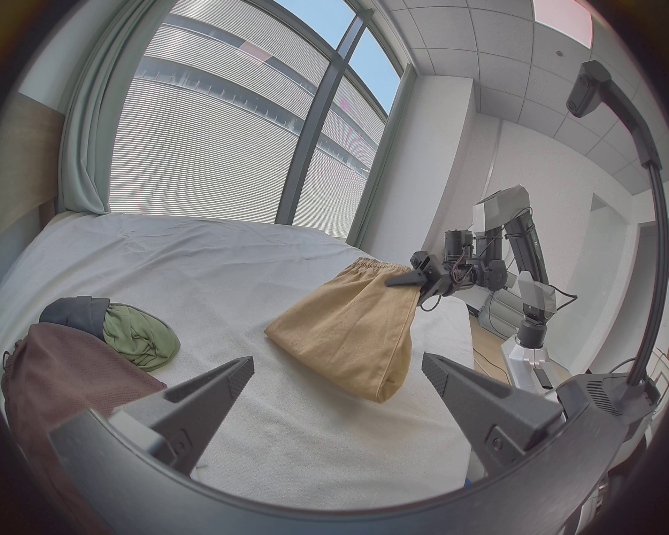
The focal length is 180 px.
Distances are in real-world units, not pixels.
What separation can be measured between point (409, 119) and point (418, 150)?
1.534ft

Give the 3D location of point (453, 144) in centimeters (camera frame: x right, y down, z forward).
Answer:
(135.8, -140.3, 155.8)

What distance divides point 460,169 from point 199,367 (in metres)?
2.981

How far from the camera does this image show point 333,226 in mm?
2025

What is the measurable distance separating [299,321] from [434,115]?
103.58 inches

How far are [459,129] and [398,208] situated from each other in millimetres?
1238

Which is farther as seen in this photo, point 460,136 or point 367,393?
point 460,136

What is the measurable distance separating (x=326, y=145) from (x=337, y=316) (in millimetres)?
1688

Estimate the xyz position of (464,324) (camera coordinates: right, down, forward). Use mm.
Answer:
(604, 262, 696)

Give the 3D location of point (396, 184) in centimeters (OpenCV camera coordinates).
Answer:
(74.1, -98.8, 196.4)

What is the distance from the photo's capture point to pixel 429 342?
48.5 centimetres

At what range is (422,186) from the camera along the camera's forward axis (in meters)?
1.825

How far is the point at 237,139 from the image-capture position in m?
0.969

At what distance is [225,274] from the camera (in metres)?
0.474

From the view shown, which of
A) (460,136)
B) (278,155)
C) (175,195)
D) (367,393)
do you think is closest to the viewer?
(367,393)

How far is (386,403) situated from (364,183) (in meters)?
2.225

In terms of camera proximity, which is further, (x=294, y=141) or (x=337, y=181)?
(x=337, y=181)

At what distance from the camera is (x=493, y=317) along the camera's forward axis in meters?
1.756

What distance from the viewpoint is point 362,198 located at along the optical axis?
80.68 inches

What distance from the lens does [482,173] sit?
74.58 inches

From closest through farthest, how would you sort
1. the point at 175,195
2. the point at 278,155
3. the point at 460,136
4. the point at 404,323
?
the point at 404,323 < the point at 175,195 < the point at 278,155 < the point at 460,136

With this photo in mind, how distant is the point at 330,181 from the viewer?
67.14 inches

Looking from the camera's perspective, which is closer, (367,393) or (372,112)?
(367,393)
